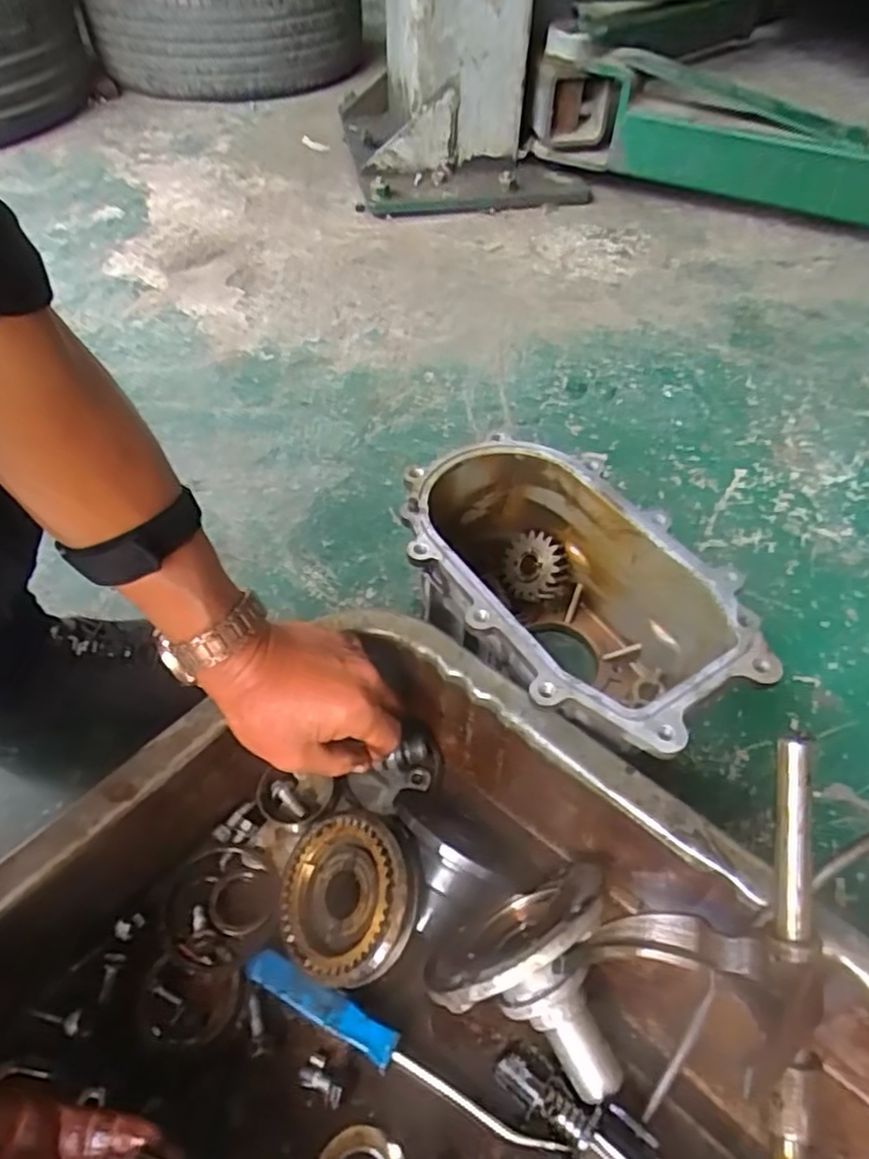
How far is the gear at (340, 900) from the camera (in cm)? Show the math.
Edges: (349, 811), (349, 990)
Real span across the line of sight ≈ 10.5 cm
Span in the image = 990 − 811 = 179 px
Focal length ≈ 700 px
Depth = focal length × real span ÷ span in the image = 700 × 10.5 ÷ 179 = 41.1 cm
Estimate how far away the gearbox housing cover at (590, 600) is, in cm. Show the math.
Edges: (415, 468), (706, 699)
Real span across the line of sight ≈ 27.3 cm
Span in the image = √((706 − 415)² + (699 − 468)²) = 372 px
Depth = focal length × real span ÷ span in the image = 700 × 27.3 ÷ 372 = 51.4 cm
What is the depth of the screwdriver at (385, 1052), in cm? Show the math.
Edges: (251, 957), (540, 1151)
Real span across the line of sight ≈ 19.2 cm
Span in the image = √((540 − 251)² + (1151 − 957)²) = 348 px
Depth = focal length × real span ÷ span in the image = 700 × 19.2 ÷ 348 = 38.6 cm
